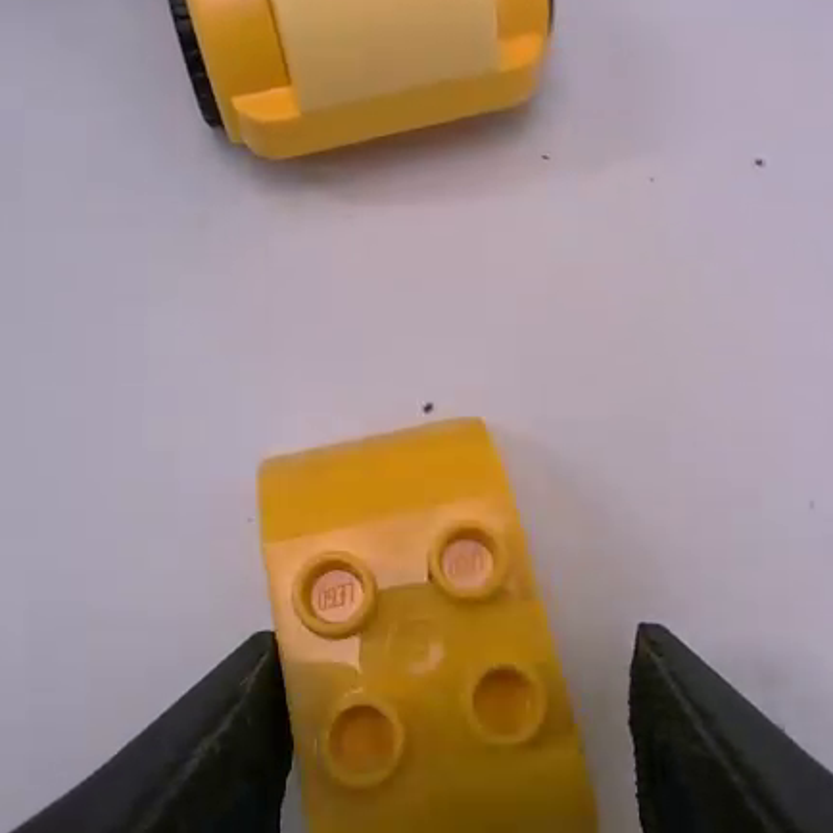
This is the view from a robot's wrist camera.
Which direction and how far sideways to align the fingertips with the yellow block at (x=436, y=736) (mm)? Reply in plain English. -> To line the gripper up with the yellow block at (x=436, y=736), it needs to move 3 mm left.
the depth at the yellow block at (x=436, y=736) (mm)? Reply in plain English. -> The estimated depth of the yellow block at (x=436, y=736) from the camera is 82 mm.
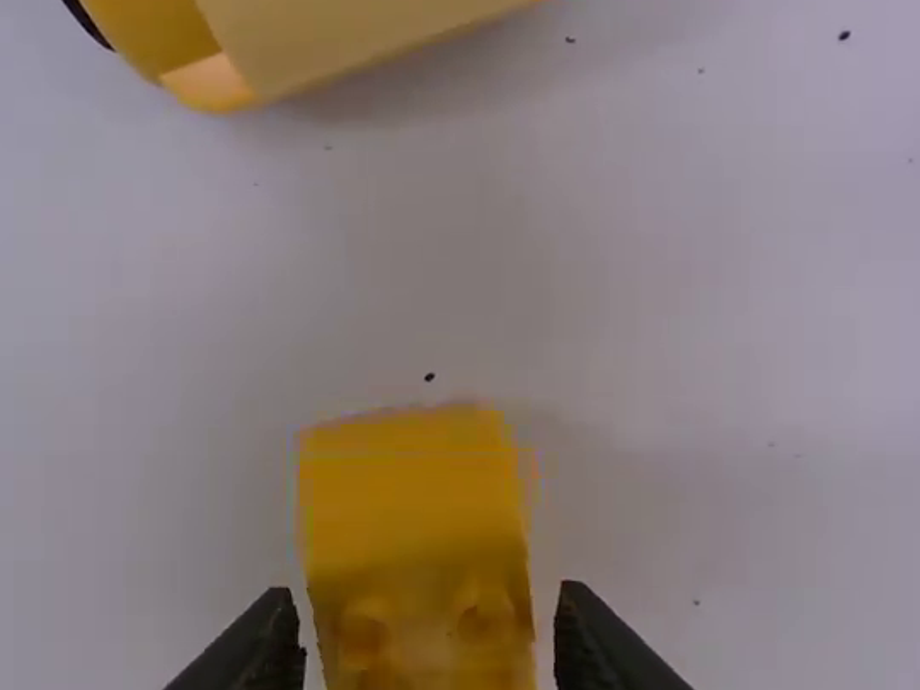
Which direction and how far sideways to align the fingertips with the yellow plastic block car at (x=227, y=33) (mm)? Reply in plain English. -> To line the gripper up with the yellow plastic block car at (x=227, y=33), it needs to move 19 mm left.
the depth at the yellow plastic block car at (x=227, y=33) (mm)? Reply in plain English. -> The estimated depth of the yellow plastic block car at (x=227, y=33) from the camera is 62 mm.
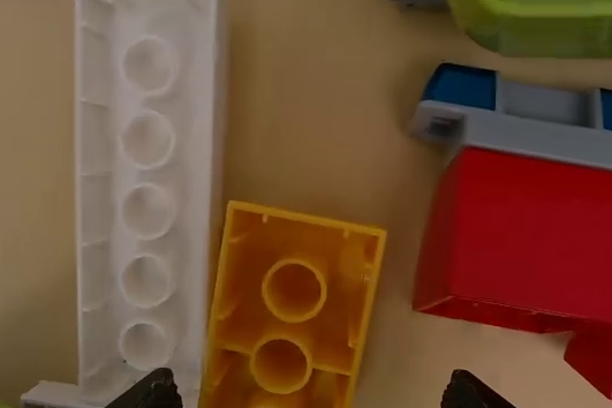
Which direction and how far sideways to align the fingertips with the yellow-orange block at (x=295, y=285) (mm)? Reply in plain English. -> To line the gripper up with the yellow-orange block at (x=295, y=285), it needs to move 3 mm left.
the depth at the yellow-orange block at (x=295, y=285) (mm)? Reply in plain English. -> The estimated depth of the yellow-orange block at (x=295, y=285) from the camera is 100 mm.
